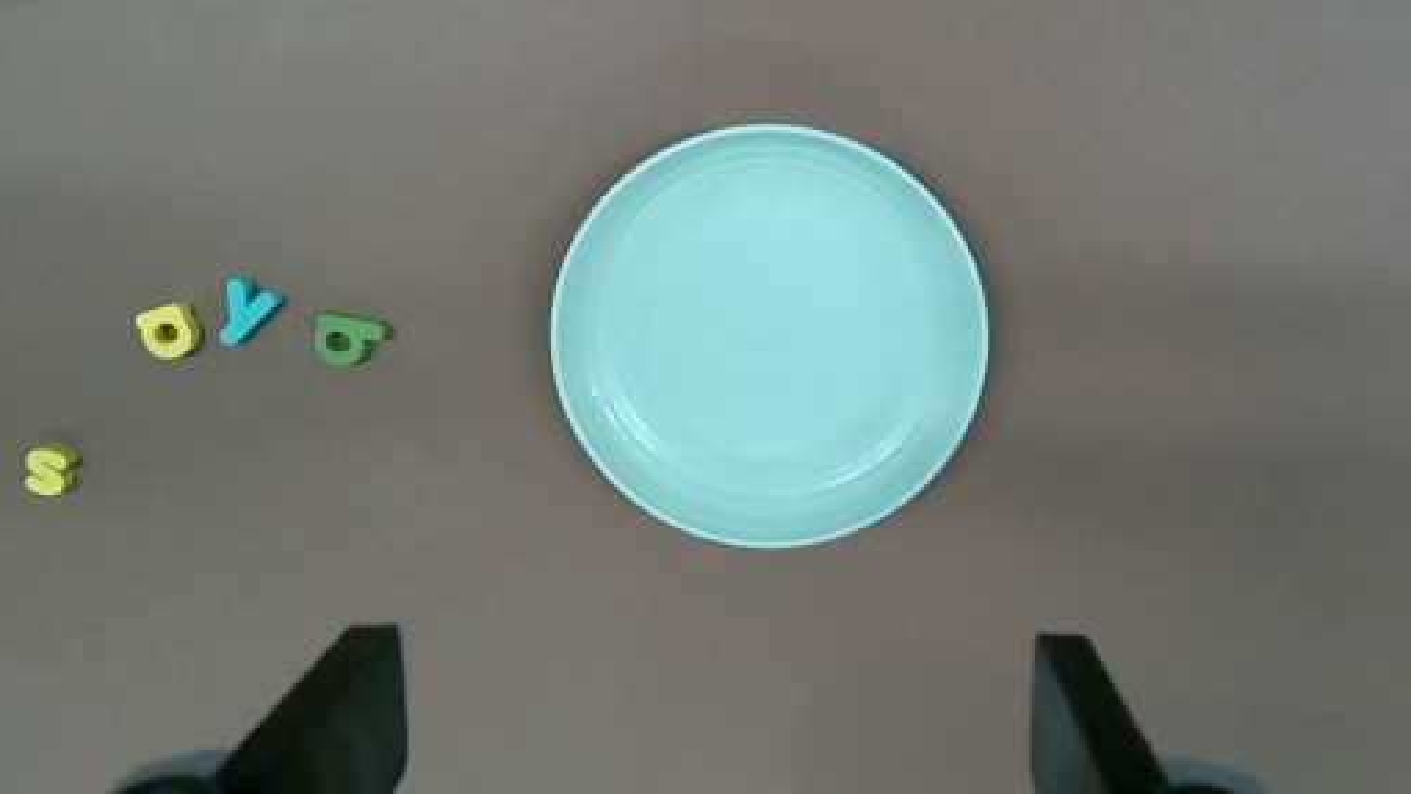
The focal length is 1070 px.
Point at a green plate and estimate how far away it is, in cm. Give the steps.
Pixel: (770, 311)
Opposite edges: (551, 336), (986, 336)
Apparent size = 986 − 551 = 435 px
Physical size ≈ 19.7 cm
Depth = focal length × physical size ÷ apparent size = 1070 × 19.7 ÷ 435 = 48.5 cm
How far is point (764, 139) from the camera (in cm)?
47.5
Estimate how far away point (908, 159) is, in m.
0.49
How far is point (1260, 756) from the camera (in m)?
0.55
